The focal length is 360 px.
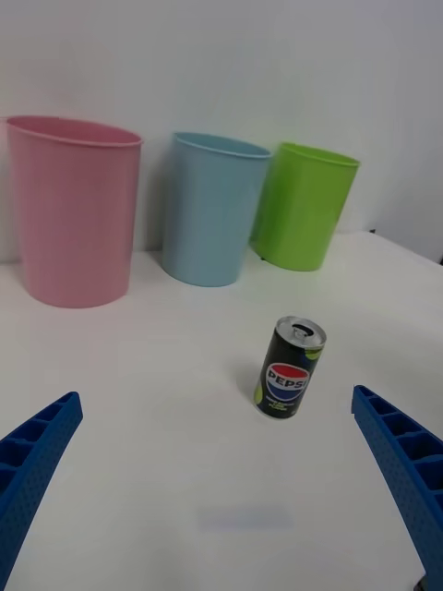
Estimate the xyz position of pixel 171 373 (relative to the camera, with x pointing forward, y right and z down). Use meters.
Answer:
(0.434, -0.059, 0.091)

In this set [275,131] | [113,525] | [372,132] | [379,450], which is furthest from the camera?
[372,132]

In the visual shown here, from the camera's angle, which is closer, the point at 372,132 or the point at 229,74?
the point at 229,74

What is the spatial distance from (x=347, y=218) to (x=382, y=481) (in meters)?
0.792

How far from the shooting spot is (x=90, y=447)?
33.2 cm

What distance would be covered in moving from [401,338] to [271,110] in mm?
483

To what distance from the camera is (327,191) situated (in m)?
0.671

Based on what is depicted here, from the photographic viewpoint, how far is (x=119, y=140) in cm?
52.3

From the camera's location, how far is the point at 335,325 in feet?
1.953

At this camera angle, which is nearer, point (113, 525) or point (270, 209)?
point (113, 525)

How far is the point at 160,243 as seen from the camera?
71.9cm

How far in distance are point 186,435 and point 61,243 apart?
0.283m

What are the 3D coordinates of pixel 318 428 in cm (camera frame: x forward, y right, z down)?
(39.5, 10.8, 14.3)

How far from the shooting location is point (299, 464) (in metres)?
0.349

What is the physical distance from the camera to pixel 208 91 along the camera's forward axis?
61.1cm

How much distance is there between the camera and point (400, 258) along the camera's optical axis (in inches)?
36.82

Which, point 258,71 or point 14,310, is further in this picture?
point 258,71

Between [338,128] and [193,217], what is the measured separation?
463 millimetres

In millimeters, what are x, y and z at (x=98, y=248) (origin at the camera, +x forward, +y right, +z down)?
(478, -161, -64)

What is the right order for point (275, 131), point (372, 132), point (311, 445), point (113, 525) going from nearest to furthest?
point (113, 525) < point (311, 445) < point (275, 131) < point (372, 132)

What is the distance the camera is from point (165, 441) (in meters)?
0.348

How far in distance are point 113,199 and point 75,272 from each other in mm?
112

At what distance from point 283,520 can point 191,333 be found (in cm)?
26.7
